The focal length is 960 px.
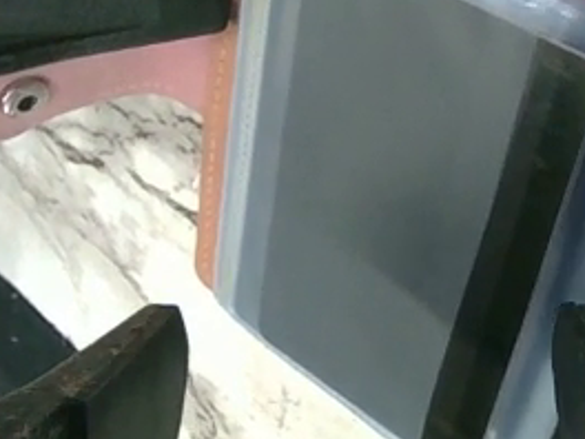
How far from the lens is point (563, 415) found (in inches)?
5.86

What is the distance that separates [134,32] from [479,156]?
69 millimetres

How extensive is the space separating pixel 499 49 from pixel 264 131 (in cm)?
5.8

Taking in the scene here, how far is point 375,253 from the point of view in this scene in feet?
0.577

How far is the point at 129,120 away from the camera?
0.228 meters

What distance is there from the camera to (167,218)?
0.231 m

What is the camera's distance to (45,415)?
101 mm

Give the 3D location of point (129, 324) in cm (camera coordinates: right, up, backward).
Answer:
(-2.2, -1.5, -13.7)

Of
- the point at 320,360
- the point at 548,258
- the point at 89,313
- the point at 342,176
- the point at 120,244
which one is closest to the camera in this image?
the point at 548,258

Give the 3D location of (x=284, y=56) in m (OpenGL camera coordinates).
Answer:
(-0.001, 0.029, -0.175)

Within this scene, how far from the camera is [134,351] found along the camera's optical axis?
0.408 feet

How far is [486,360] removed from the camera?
0.542 feet

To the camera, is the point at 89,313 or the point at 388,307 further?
the point at 89,313

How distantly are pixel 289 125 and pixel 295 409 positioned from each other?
74 millimetres

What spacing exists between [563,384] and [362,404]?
5.7 centimetres

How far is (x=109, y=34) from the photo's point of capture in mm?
179

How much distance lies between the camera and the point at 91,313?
27.5cm

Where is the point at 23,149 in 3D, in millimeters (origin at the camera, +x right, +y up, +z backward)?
(-71, 19, -268)

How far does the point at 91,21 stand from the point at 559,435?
0.111 metres

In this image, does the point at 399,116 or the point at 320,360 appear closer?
the point at 399,116

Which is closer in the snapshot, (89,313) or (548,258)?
(548,258)

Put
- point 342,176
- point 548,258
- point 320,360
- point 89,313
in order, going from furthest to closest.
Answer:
point 89,313 > point 320,360 > point 342,176 > point 548,258

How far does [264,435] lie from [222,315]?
0.032 meters
